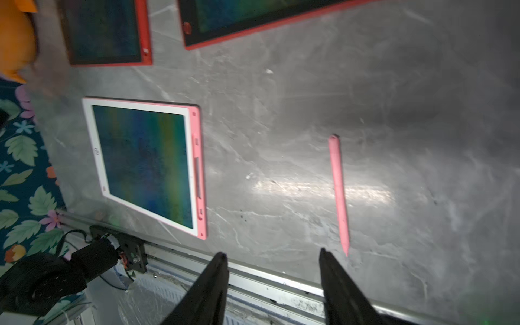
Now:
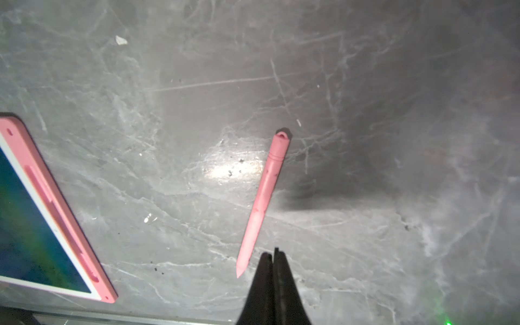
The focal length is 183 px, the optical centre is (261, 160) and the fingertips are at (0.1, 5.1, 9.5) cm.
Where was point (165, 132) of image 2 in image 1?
[278, 120]
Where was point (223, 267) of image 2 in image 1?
[290, 221]
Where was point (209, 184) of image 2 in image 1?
[296, 155]
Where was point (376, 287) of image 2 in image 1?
[410, 255]
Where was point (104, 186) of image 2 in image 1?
[230, 151]
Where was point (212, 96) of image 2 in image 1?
[312, 102]
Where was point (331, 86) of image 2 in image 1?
[384, 100]
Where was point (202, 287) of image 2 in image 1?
[270, 237]
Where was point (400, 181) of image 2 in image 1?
[429, 164]
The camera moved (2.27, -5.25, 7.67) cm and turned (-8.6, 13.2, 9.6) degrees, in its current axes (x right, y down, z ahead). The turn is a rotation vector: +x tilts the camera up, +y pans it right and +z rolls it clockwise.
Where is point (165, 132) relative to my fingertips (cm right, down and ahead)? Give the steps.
In image 1: (278, 120)
Lens distortion: small
Without the rotation = (278, 120) rotated by (8.6, -13.2, -9.6) degrees = (226, 91)
Disparity in x = 226 - 165 = 61 px
Pixels from centre = 226 - 261 = -35 px
Depth = (focal length * move right - pixels from centre * move ahead) / disparity = (183 * 2.27 - (-35) * 7.67) / 61 = (415.41 - (-268.45)) / 61 = 683.86 / 61 = 11.2 cm
Right of the camera: about -6.0 cm
Down from the camera: about -1.6 cm
Offset = (right, down, depth) - fingertips = (-6.0, -1.6, 11.2) - (0.1, 5.1, 9.5) = (-6.1, -6.7, 1.7) cm
Would the fingertips close on that exact spot? no
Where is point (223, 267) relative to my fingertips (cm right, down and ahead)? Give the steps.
In image 1: (290, 221)
Lens distortion: small
Without the rotation = (290, 221) rotated by (8.6, -13.2, -9.6) degrees = (254, 189)
Disparity in y = 189 - 267 = -78 px
Pixels from centre = 189 - 160 = 29 px
Depth = (focal length * move down - pixels from centre * move ahead) / disparity = (183 * (-5.25) - 29 * 7.67) / (-78) = (-960.75 - 222.43) / (-78) = -1183.18 / (-78) = 15.2 cm
Right of the camera: about -3.2 cm
Down from the camera: about 8.4 cm
Offset = (right, down, depth) - fingertips = (-3.2, 8.4, 15.2) - (0.1, 5.1, 9.5) = (-3.3, 3.3, 5.7) cm
Would the fingertips close on that exact spot? no
